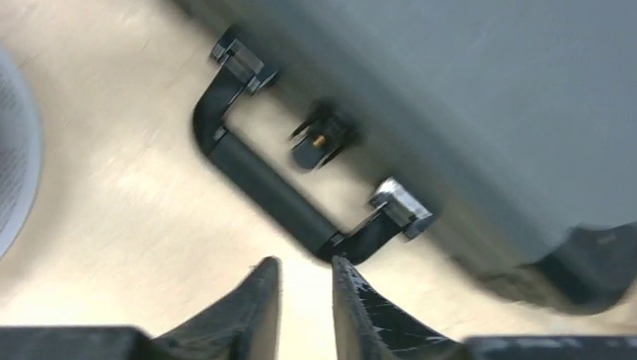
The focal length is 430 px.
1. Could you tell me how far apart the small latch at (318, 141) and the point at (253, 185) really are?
47 millimeters
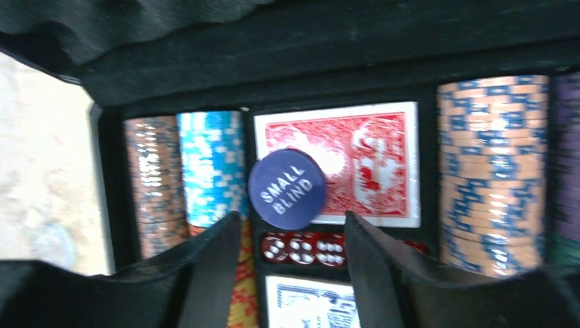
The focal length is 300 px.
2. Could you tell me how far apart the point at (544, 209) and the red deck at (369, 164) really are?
78 millimeters
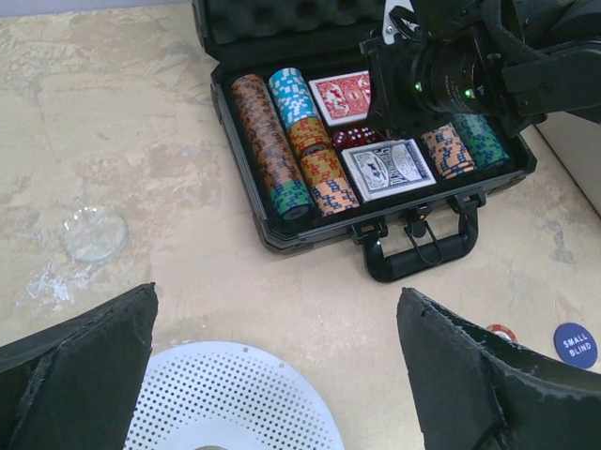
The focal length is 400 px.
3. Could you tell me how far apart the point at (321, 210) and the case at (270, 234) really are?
64 millimeters
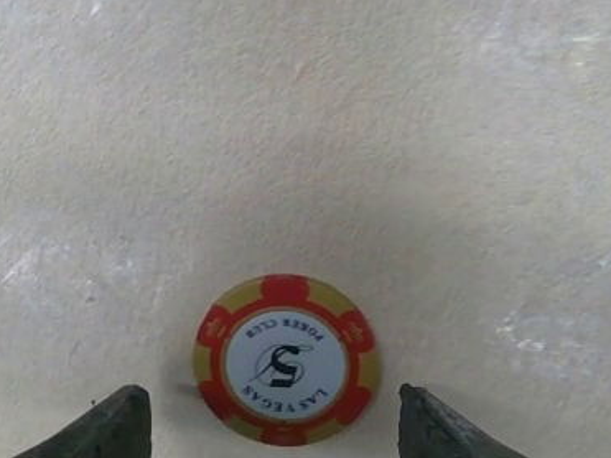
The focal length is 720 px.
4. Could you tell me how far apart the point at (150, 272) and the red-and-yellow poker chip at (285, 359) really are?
34 millimeters
